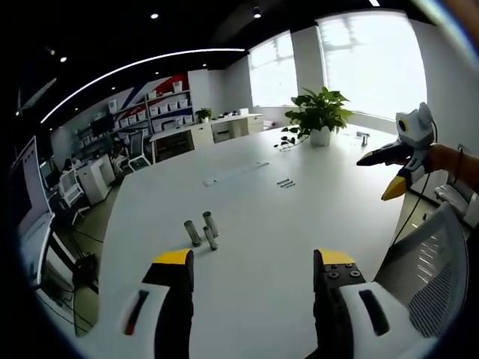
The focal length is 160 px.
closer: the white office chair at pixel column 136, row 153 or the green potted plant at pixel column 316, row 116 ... the green potted plant
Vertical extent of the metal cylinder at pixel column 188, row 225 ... 6.4cm
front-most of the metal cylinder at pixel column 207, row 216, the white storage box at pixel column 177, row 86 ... the metal cylinder
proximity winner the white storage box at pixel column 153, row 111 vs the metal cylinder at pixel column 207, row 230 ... the metal cylinder
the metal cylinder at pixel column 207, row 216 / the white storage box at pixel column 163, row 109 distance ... 530.4cm
